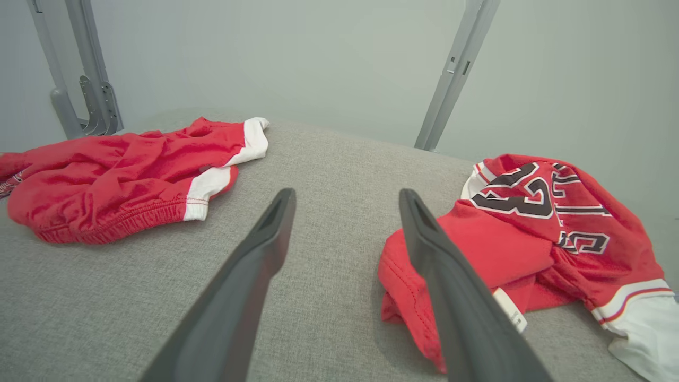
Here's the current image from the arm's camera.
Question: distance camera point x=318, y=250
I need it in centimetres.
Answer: 23.1 centimetres

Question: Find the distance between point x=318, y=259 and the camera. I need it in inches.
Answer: 8.8 inches

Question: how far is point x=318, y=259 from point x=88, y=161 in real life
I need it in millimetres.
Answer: 228 millimetres

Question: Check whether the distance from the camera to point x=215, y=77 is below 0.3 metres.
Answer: no

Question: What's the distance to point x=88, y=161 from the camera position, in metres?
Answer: 0.229 metres

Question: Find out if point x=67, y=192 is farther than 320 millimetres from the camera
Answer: no

